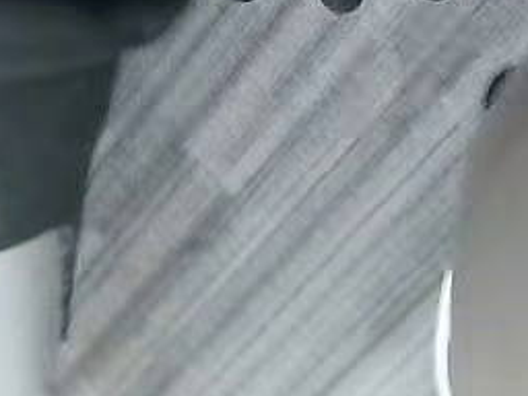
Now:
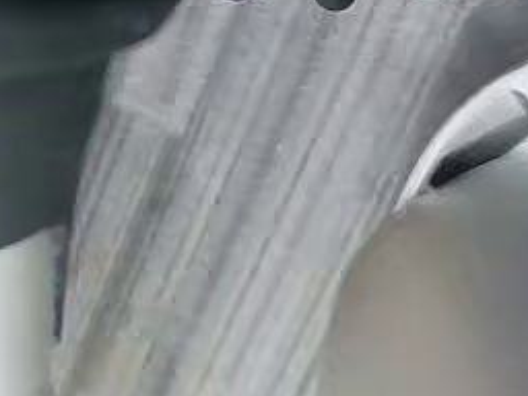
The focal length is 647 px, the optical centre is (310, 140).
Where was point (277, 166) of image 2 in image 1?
[310, 249]
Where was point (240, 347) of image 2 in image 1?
[230, 389]
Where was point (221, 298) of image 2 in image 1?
[227, 343]
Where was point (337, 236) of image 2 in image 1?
[345, 326]
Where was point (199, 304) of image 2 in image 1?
[205, 341]
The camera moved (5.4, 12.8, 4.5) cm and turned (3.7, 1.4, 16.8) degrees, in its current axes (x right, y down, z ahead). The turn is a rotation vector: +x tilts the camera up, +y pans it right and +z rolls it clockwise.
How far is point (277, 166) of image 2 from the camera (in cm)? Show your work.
Same point in image 1: (310, 249)
Lens distortion: small
With the camera's turn undone = (310, 249) rotated by (-3.7, -1.4, -16.8) degrees = (332, 289)
Shift in y = 289 - 166 = 123 px
Pixels from centre = 289 - 140 = 149 px
Depth = (focal length × move down - pixels from centre × move ahead) / shift = (647 × 12.8 - 149 × 4.5) / 123 = (8281.6 - 670.5) / 123 = 7611.1 / 123 = 61.9 cm
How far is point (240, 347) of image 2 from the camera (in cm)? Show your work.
Same point in image 1: (230, 389)
Lens distortion: small
With the camera's turn undone = (230, 389) rotated by (-3.7, -1.4, -16.8) degrees = (296, 454)
Shift in y = 454 - 347 = 107 px
Pixels from centre = 454 - 140 = 314 px
Depth = (focal length × move down - pixels from centre × move ahead) / shift = (647 × 12.8 - 314 × 4.5) / 107 = (8281.6 - 1413) / 107 = 6868.6 / 107 = 64.2 cm
